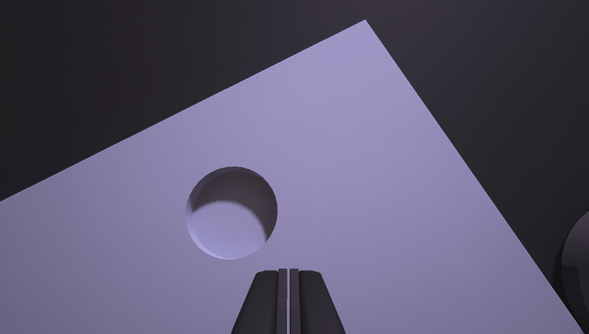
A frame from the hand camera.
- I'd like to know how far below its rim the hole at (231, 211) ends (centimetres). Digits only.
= 0.9
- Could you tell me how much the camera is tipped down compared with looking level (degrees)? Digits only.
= 76
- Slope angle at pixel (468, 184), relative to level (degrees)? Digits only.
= 0
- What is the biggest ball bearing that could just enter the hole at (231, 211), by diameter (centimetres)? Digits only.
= 3.7
